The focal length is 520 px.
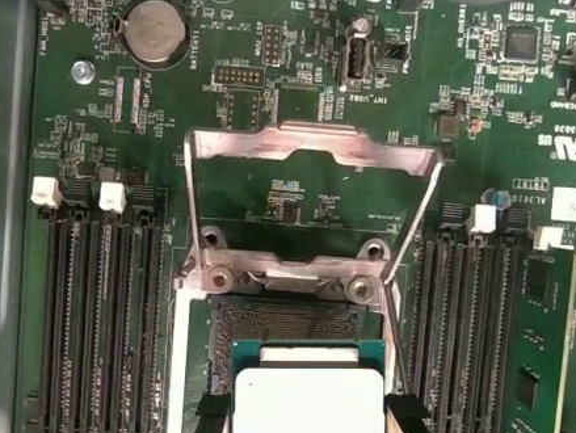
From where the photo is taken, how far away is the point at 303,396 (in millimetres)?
143

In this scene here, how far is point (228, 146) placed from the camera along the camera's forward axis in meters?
0.177

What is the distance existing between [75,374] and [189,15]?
0.423 feet

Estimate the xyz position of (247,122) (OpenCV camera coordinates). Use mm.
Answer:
(-14, -32, 177)

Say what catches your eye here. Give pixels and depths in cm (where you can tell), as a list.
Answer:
- green board (476, 91): 17.9 cm
- load plate (312, 142)
- socket (280, 319): 17.3 cm

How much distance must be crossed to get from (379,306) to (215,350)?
0.058 meters

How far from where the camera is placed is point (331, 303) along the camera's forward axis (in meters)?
0.174

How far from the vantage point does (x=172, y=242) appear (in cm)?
17.7

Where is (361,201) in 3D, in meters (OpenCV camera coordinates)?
(0.025, -0.005, 0.179)

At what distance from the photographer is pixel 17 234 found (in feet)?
0.563

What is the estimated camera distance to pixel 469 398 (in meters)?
0.180

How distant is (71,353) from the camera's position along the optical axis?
0.176 meters

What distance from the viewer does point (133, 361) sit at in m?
0.177

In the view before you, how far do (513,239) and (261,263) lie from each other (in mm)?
83

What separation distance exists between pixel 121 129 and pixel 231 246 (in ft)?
0.179
